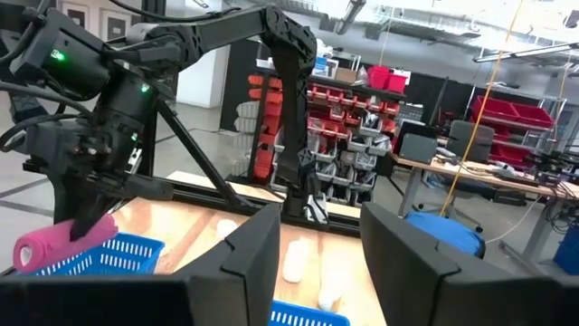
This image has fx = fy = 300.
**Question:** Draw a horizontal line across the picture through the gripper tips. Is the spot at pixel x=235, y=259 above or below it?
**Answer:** The spot at pixel x=235, y=259 appears below the gripper tips in the picture.

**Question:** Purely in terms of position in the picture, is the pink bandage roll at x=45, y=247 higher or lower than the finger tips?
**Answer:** The pink bandage roll at x=45, y=247 is lower in the picture.

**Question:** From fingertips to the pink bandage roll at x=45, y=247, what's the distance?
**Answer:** Distance is 34.0 cm.

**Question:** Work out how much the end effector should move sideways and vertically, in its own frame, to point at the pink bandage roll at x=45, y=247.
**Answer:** You'd move 26.8 cm to the left and 13.4 cm down.

